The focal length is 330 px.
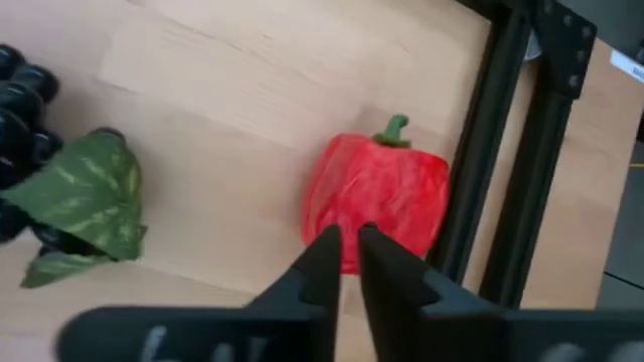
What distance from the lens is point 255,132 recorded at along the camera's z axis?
20.5cm

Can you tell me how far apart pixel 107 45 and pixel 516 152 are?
0.289 m

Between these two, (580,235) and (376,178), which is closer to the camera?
(376,178)

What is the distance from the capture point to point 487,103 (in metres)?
0.234

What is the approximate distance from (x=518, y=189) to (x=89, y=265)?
0.898 feet

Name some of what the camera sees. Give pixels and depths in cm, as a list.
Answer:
- arm frame rail (528, 176): 24.4 cm

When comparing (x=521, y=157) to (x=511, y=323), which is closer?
(x=511, y=323)

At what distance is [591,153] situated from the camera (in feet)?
0.928

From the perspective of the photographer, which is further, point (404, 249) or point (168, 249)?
point (168, 249)

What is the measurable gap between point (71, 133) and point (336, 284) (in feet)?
0.606

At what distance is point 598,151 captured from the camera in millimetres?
285

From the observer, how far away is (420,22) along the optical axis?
9.18 inches

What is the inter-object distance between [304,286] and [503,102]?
0.233 m

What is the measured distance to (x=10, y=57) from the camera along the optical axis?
0.148 metres

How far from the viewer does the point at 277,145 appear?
20.9 cm

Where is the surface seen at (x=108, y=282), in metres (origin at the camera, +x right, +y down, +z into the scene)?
(-0.123, 0.058, 0.183)

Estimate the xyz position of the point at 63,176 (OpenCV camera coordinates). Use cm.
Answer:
(-10.4, -0.2, 12.9)

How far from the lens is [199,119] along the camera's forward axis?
0.195m
